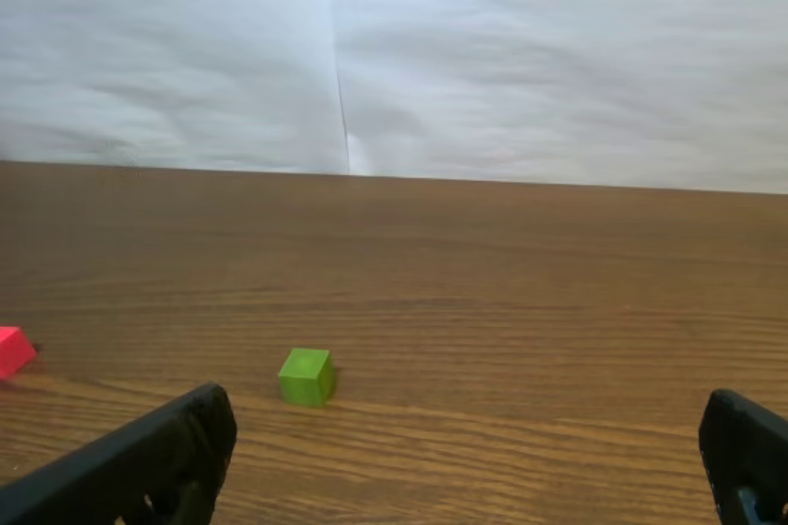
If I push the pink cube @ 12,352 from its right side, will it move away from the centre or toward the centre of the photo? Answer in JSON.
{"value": "away from the centre"}
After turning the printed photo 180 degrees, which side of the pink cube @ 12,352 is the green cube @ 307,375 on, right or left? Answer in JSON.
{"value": "left"}
